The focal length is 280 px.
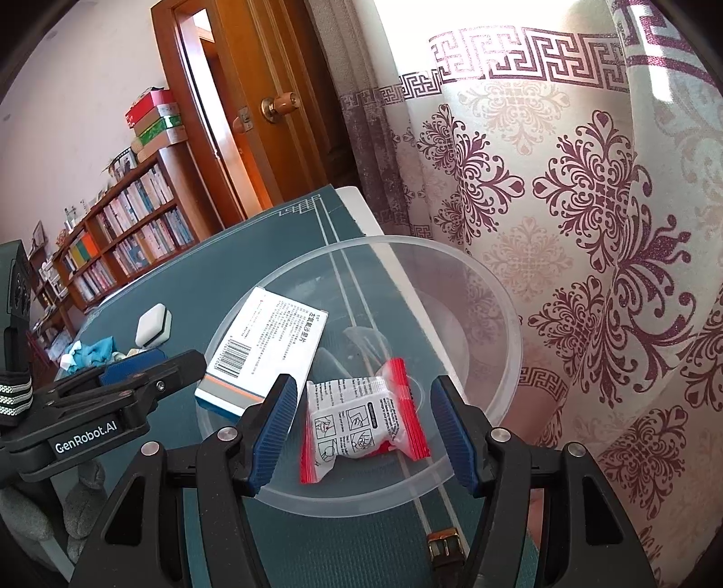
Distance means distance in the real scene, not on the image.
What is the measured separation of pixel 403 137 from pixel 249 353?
0.640 m

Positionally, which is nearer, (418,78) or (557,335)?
(557,335)

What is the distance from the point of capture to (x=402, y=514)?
0.114 m

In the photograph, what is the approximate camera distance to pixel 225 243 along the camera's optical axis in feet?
1.532

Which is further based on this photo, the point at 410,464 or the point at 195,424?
the point at 195,424

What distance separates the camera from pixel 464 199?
0.250 metres

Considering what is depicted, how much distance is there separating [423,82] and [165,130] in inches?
47.33

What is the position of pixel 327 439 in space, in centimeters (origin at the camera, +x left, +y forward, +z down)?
(1.8, 13.1, 6.8)

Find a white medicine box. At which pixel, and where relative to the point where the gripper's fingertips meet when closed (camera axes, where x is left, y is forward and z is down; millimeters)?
(267,348), offset (68, 56, -7)

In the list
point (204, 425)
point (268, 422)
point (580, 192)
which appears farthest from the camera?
point (580, 192)

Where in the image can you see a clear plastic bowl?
[506, 316]

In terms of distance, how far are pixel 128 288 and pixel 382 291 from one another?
2.148 feet

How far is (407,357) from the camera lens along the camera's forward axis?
0.188 meters

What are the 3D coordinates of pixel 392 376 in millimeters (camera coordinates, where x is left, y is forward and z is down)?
(-16, 148, 38)

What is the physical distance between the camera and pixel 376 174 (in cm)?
79.0

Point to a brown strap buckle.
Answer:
(445, 547)

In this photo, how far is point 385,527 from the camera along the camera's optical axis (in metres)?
0.111

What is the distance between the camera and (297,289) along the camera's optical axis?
253 millimetres

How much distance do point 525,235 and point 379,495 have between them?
0.241 metres

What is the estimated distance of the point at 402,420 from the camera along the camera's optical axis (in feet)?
0.424
